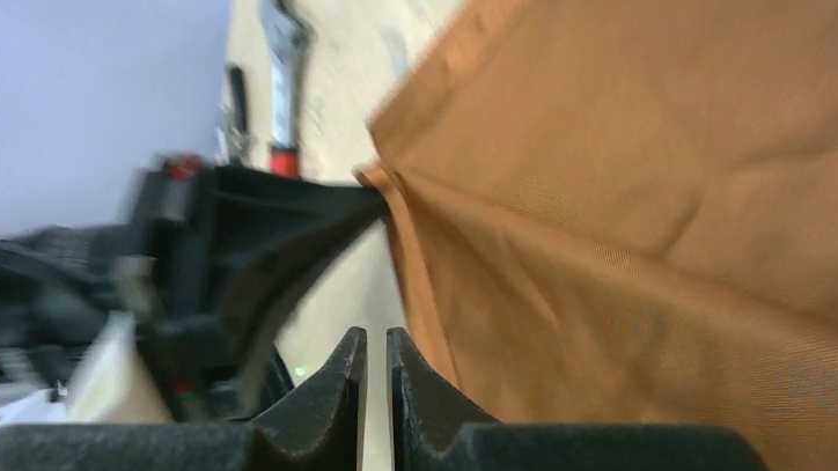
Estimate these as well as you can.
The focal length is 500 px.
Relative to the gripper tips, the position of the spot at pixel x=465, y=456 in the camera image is lower.
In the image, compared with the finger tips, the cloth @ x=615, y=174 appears higher.
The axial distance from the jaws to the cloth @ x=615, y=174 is 1.6 inches.
